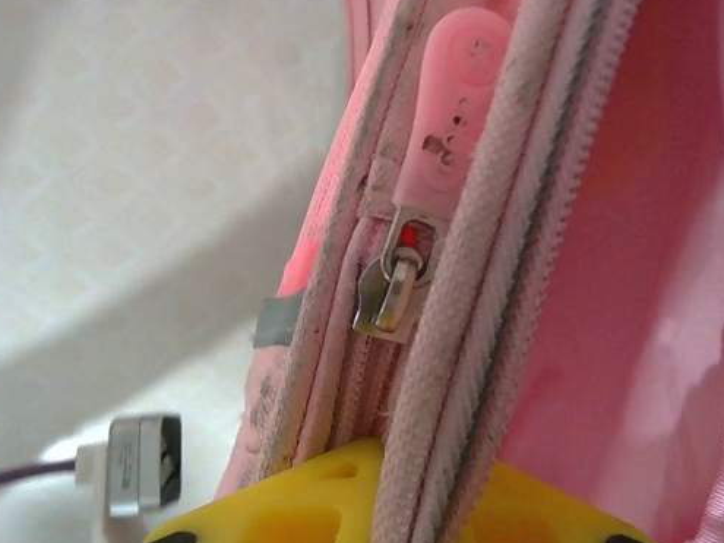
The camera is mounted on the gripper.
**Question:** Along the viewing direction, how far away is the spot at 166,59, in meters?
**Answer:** 0.516 meters

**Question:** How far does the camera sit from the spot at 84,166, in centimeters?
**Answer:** 51.9 centimeters

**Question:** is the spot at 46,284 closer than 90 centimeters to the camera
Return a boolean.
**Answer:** true

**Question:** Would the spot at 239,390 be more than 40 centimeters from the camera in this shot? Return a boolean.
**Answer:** true

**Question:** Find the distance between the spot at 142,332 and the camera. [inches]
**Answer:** 23.2 inches

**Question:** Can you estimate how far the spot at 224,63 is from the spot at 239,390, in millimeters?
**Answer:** 344 millimeters

